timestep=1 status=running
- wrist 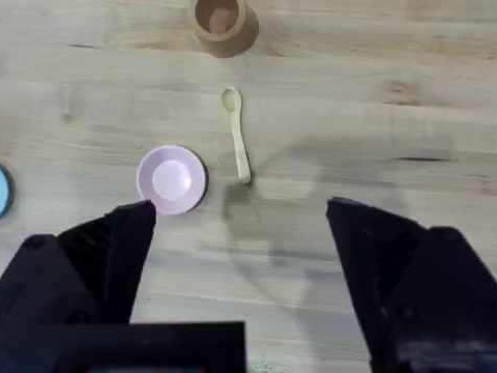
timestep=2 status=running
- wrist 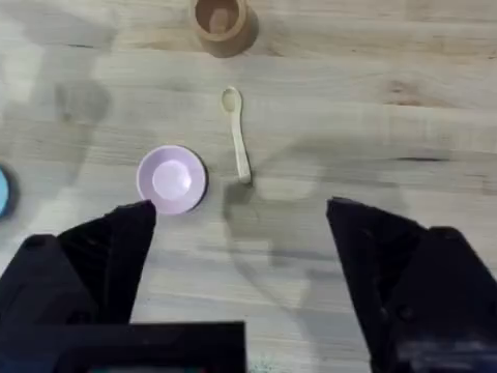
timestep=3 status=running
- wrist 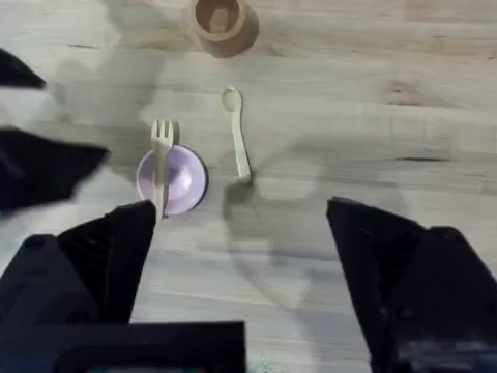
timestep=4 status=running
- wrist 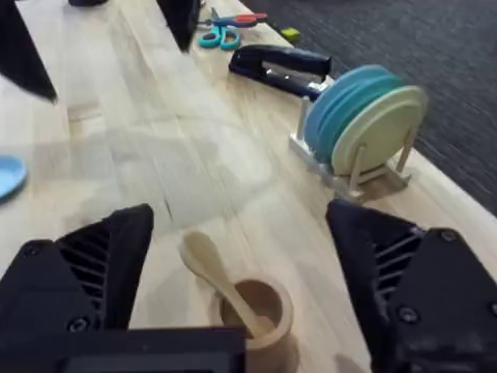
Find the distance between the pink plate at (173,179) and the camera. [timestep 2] 0.432 m
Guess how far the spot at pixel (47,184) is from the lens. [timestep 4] 0.431 m
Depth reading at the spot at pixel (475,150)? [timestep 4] 1.647 m
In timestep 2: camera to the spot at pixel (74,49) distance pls 0.435 m
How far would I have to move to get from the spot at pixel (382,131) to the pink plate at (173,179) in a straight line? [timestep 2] 0.240 m
